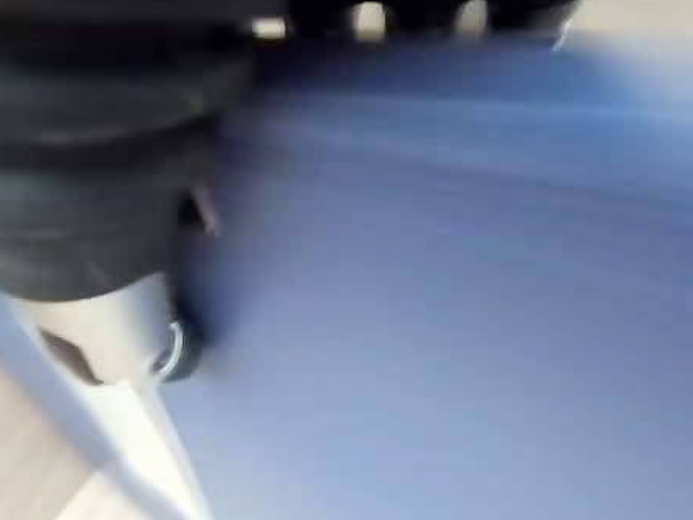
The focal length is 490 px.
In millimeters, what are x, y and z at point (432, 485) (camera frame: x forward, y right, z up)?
(100, 17, -44)

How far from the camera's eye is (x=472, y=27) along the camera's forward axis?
12.0 cm

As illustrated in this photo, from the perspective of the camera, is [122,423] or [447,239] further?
[122,423]

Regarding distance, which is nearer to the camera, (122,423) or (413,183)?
(413,183)

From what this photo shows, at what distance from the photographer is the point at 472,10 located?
4.74 inches

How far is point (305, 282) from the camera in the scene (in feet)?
0.262

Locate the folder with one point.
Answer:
(497, 318)

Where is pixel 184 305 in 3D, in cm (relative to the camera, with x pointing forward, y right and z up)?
(10.3, -3.5, -1.0)

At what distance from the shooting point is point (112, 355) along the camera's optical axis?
8.8 cm

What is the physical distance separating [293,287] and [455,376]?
0.029 metres

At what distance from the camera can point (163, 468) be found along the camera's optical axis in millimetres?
186

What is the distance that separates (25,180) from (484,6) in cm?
10.5

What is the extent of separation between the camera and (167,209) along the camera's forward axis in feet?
0.241

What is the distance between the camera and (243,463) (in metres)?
0.141

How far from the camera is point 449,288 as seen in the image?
66 millimetres

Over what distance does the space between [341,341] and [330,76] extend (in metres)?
0.044

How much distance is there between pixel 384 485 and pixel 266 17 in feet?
0.311

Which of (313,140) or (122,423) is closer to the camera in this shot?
(313,140)
